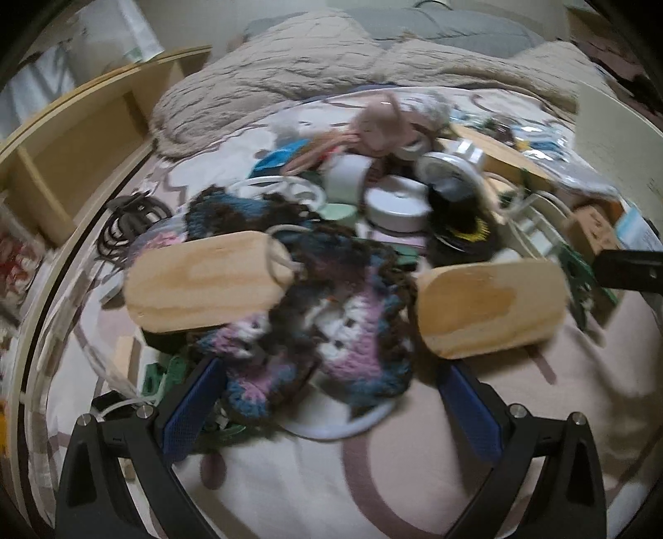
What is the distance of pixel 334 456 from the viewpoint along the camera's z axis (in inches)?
3.65

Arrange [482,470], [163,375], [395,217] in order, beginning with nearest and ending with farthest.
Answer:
1. [482,470]
2. [163,375]
3. [395,217]

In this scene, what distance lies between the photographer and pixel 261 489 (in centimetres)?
8.6

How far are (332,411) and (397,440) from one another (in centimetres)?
3.2

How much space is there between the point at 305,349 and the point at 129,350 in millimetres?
128

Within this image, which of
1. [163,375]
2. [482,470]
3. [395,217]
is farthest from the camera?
[395,217]

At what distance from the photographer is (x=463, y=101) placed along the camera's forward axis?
302 millimetres

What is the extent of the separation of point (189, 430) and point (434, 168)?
18.2 cm

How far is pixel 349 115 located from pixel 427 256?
0.996 ft

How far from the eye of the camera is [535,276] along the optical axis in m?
0.09

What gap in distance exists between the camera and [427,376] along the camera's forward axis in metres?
0.11

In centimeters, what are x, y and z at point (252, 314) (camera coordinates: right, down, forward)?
(-3.1, 1.2, 10.0)

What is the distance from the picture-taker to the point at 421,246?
0.505 ft

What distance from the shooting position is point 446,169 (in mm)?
130

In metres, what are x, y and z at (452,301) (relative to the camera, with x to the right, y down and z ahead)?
(0.048, 0.006, 0.092)

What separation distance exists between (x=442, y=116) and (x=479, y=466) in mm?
250

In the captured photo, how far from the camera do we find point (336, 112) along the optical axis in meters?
0.34

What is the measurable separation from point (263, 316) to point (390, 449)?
7.9 centimetres

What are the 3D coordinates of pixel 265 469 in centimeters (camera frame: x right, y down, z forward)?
(-3.0, 8.5, 9.3)

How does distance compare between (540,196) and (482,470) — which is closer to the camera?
(482,470)

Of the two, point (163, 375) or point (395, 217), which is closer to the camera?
point (163, 375)

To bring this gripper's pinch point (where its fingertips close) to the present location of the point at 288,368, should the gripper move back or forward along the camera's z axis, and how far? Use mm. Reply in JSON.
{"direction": "back", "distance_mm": 35}

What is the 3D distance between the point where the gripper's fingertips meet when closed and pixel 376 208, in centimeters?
9.6

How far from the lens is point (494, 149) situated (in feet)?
0.48

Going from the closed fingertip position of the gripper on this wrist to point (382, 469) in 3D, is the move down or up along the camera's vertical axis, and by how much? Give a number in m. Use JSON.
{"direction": "down", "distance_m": 0.043}

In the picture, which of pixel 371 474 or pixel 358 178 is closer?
pixel 371 474

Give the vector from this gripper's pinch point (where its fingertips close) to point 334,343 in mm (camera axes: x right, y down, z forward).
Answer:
(2, -12, -32)
